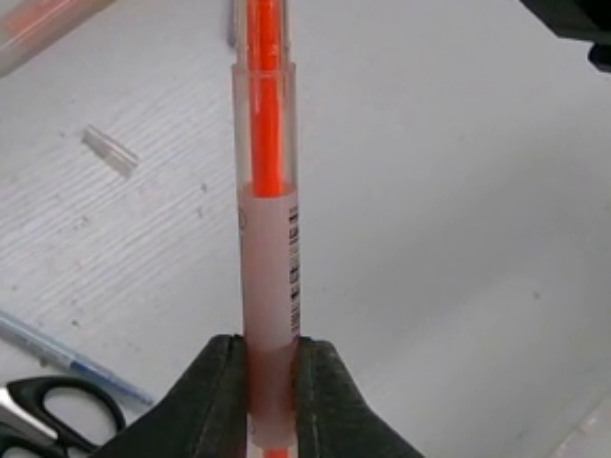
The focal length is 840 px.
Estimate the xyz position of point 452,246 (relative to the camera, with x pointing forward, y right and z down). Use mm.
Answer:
(500, 88, 11)

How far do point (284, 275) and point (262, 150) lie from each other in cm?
2.1

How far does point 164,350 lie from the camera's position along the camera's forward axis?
427 millimetres

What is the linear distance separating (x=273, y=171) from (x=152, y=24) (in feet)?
1.293

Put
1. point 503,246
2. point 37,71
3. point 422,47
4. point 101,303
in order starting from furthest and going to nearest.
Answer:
point 422,47
point 503,246
point 37,71
point 101,303

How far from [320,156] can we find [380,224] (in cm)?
5.4

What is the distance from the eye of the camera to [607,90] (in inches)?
23.09

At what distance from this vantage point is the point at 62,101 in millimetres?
463

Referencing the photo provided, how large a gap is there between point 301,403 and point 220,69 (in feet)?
1.357

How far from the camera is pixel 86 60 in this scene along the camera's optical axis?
0.477m

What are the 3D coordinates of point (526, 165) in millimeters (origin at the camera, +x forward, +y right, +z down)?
(541, 143, -41)

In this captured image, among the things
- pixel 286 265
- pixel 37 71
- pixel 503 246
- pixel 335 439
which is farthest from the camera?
pixel 503 246

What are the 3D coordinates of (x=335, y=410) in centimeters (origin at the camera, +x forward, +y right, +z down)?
(10.4, 0.4, 2.3)

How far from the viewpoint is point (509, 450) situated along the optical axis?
1.513 ft

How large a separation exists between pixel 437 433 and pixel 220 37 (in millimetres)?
265

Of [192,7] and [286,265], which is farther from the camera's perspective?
[192,7]

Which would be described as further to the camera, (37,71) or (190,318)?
(37,71)

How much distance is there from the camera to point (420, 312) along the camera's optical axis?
0.478 metres

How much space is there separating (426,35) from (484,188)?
0.113 meters

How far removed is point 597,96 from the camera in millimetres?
581

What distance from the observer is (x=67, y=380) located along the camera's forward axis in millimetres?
403

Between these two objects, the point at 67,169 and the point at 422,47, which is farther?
the point at 422,47

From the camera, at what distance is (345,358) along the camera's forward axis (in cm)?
45.4
